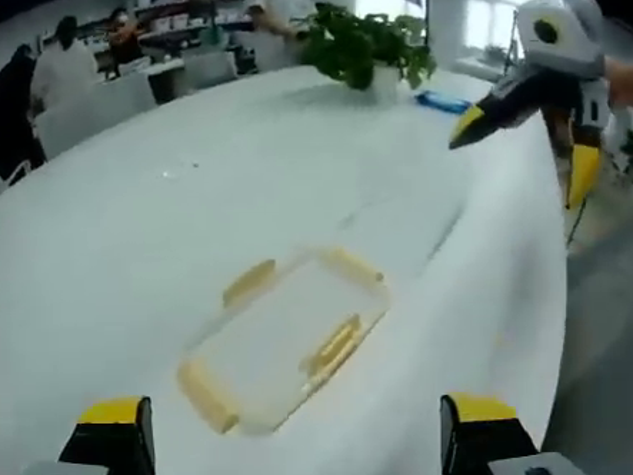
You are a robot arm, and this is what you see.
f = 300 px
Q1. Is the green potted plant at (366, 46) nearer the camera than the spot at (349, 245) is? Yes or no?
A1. no

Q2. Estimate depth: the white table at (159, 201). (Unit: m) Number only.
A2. 0.416

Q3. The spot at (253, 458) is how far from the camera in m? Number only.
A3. 0.168

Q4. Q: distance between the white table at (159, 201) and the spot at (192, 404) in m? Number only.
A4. 0.322

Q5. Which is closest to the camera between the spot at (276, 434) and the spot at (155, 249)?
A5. spot at (276, 434)

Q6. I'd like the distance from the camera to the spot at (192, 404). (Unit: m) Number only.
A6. 0.196

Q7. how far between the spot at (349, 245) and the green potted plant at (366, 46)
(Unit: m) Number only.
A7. 0.588

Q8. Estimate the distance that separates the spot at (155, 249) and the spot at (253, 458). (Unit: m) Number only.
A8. 0.266

